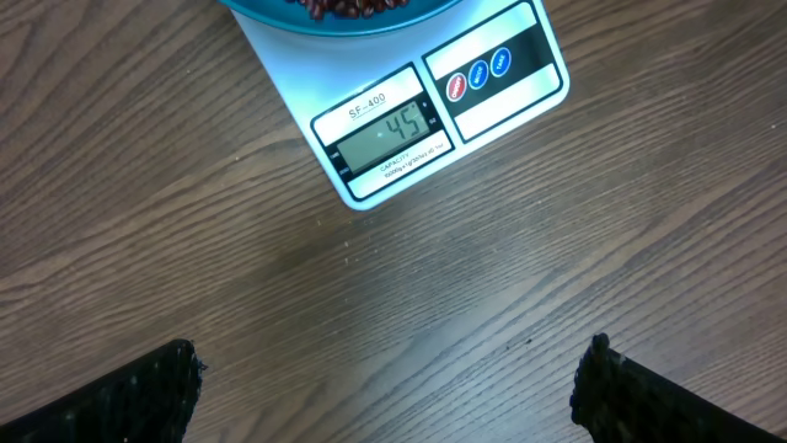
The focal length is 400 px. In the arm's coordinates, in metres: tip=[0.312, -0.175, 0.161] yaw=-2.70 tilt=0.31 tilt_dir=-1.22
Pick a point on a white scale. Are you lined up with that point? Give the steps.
White scale: at (402, 97)
Spot straight below the gripper: (387, 236)
Error right in the picture ≈ 0.009 m
Error up in the picture ≈ 0.085 m
Picture right, in the arm's axes = (cos(yaw), sin(yaw)) = (cos(-2.70), sin(-2.70)) = (-0.904, -0.427)
Picture up, in the arm's axes = (-sin(yaw), cos(yaw)) = (0.427, -0.904)
Move = error right × picture right + error up × picture up = 0.009 × (-0.904, -0.427) + 0.085 × (0.427, -0.904) = (0.028, -0.081) m
Goal = tip + move = (0.312, -0.175) + (0.028, -0.081) = (0.340, -0.256) m
Length of the move = √(0.028² + (-0.081)²) = 0.086 m
Lined up (within 0.02 m)? 0.086 ≥ 0.02, so no
